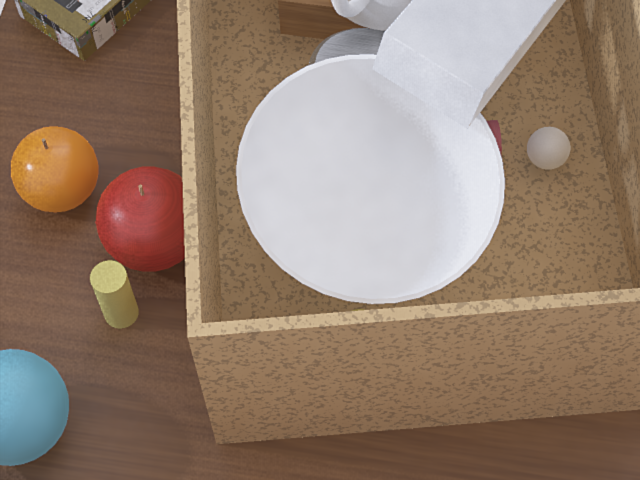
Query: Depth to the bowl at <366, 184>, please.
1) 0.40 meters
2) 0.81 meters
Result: 2) 0.81 meters
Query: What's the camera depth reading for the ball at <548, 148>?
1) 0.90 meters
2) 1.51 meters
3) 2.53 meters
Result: 1) 0.90 meters
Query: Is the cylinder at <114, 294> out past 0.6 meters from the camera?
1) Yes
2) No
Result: 1) Yes
